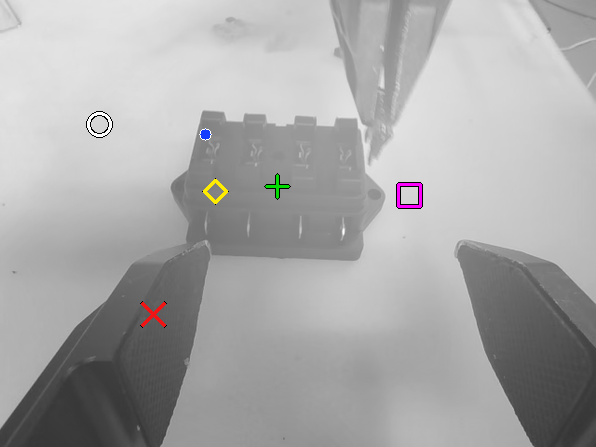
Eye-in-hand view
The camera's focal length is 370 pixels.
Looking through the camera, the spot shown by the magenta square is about 15 centimetres away.
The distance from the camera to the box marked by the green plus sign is 12 centimetres.
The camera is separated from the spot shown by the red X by 7 centimetres.
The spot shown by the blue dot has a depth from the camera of 13 centimetres.
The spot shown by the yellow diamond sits 12 centimetres from the camera.
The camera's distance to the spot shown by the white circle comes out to 16 centimetres.
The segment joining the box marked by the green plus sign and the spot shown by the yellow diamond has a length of 2 centimetres.
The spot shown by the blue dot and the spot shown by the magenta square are 8 centimetres apart.
